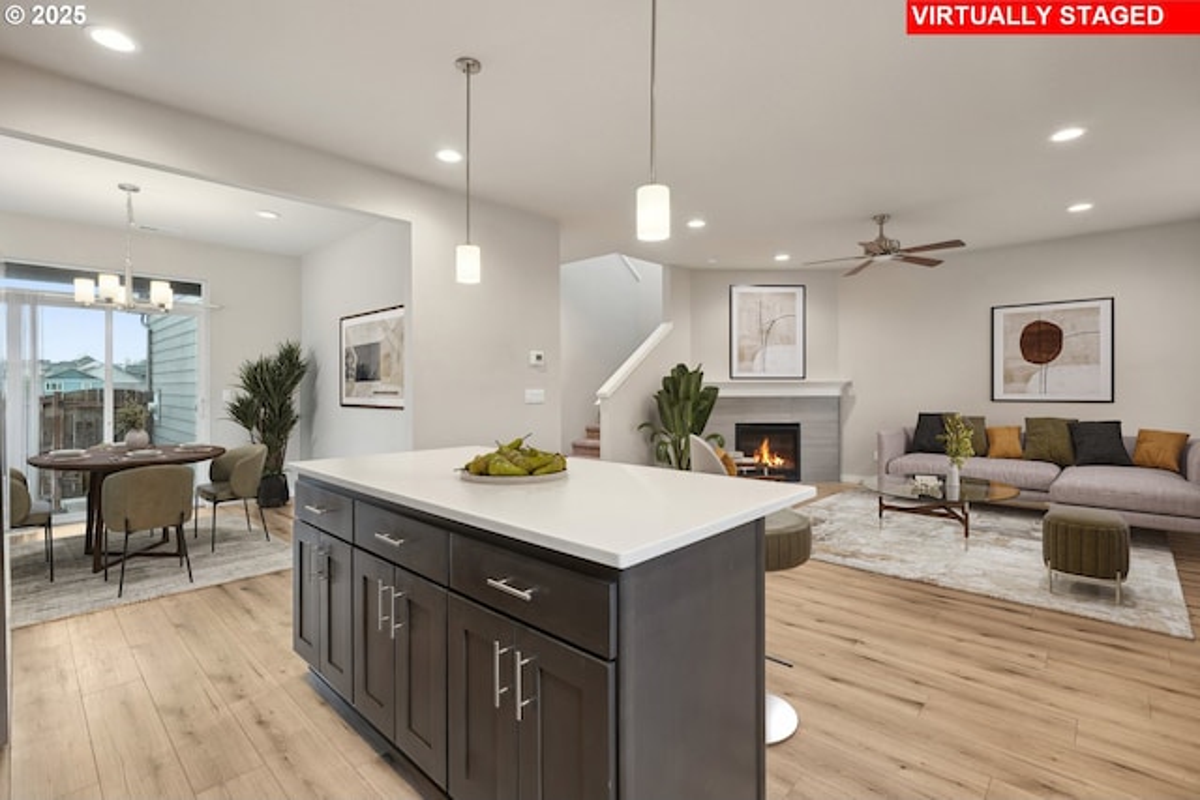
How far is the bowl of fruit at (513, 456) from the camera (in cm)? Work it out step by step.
Edges: (459, 469), (566, 458)
True size ~ 36.3 cm
Size in the image = sqrt((566 - 459)**2 + (469 - 458)**2) = 108 px
Focal length ~ 580 px
Depth = focal length * true size / size in the image = 580 * 36.3 / 108 = 194.9 cm
